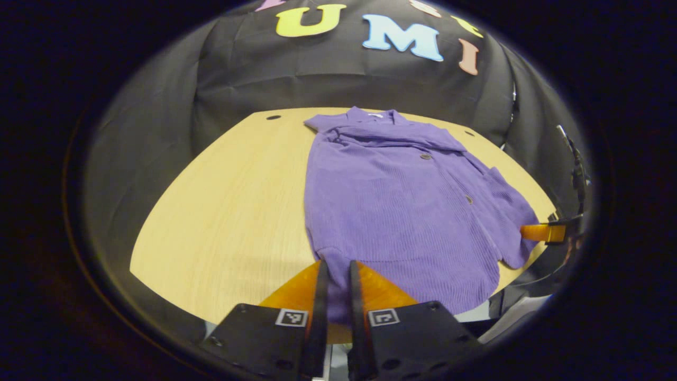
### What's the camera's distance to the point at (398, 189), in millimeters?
Roughly 245 mm from the viewpoint.

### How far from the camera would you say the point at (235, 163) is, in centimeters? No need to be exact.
32 cm.

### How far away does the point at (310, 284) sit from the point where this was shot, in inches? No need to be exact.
About 4 in.

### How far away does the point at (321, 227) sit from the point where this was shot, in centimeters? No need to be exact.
Approximately 19 cm.

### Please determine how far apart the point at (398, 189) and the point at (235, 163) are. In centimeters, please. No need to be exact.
About 33 cm apart.

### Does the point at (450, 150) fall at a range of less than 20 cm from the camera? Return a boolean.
False

